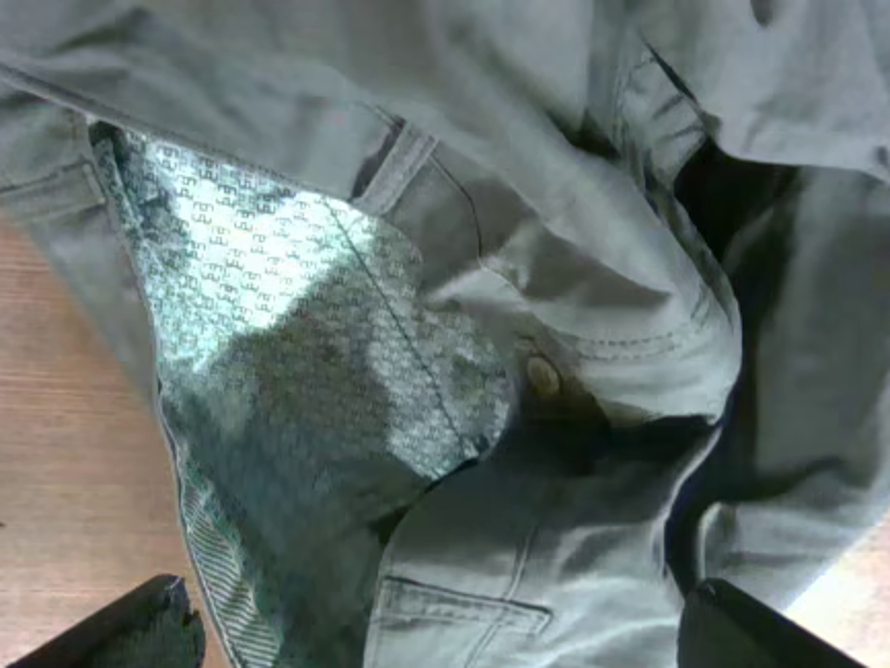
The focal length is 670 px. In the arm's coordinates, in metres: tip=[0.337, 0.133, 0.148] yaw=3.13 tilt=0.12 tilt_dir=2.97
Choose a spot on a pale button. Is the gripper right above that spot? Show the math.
Pale button: at (541, 377)
Where the gripper would land: (388, 284)
Gap right in the image ≈ 0.049 m
Gap up in the image ≈ -0.026 m
Image right, in the arm's axes = (cos(yaw), sin(yaw)) = (cos(3.13), sin(3.13)) = (-1.000, 0.012)
Image up, in the arm's axes = (-sin(yaw), cos(yaw)) = (-0.012, -1.000)
Move = gap right * image right + gap up * image up = 0.049 * (-1.000, 0.012) + (-0.026) * (-0.012, -1.000) = (-0.049, 0.027) m
Target = tip + move = (0.337, 0.133) + (-0.049, 0.027) = (0.288, 0.160) m
Distance to move = sqrt((-0.049)^2 + 0.027^2) = 0.056 m
Lined up (within 0.02 m)? 0.056 >= 0.02, so no
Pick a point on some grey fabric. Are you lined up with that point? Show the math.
Grey fabric: at (720, 204)
Where the gripper would land: (388, 284)
Gap right in the image ≈ 0.105 m
Gap up in the image ≈ 0.028 m
Image right, in the arm's axes = (cos(yaw), sin(yaw)) = (cos(3.13), sin(3.13)) = (-1.000, 0.012)
Image up, in the arm's axes = (-sin(yaw), cos(yaw)) = (-0.012, -1.000)
Move = gap right * image right + gap up * image up = 0.105 * (-1.000, 0.012) + 0.028 * (-0.012, -1.000) = (-0.105, -0.027) m
Target = tip + move = (0.337, 0.133) + (-0.105, -0.027) = (0.232, 0.106) m
Distance to move = sqrt((-0.105)^2 + (-0.027)^2) = 0.108 m
Lined up (within 0.02 m)? 0.108 >= 0.02, so no
